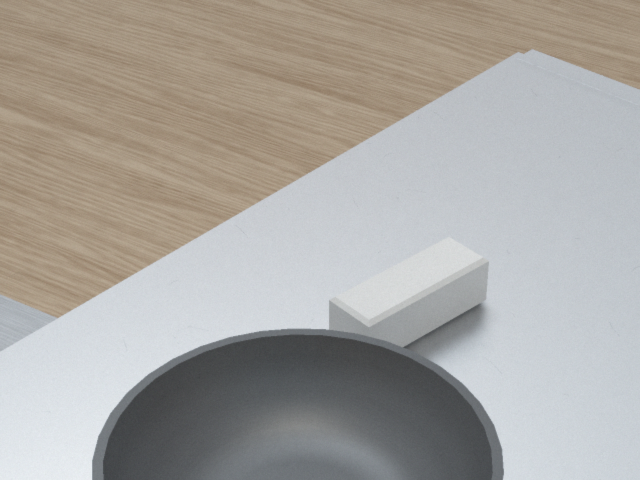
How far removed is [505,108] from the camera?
60.9 cm

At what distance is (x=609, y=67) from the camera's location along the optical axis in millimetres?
2929

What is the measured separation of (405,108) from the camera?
279.7cm

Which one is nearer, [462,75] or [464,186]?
[464,186]

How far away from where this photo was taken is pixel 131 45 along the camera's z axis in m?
3.015

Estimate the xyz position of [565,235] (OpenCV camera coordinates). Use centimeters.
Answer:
(8.8, -0.2, 53.2)

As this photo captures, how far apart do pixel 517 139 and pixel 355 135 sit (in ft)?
6.995

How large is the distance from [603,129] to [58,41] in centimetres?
254.7

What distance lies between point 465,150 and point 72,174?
2.087 metres

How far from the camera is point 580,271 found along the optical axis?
1.687 ft

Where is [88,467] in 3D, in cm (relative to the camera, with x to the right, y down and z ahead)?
(-6.8, 6.7, 43.4)

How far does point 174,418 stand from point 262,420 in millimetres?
27

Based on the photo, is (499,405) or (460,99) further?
(460,99)

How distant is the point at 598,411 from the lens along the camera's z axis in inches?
17.86

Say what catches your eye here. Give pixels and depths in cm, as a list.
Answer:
- block (413,295): 47.1 cm

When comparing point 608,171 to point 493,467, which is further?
point 608,171

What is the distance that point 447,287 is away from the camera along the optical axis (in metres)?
0.480

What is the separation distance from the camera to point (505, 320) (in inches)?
19.35
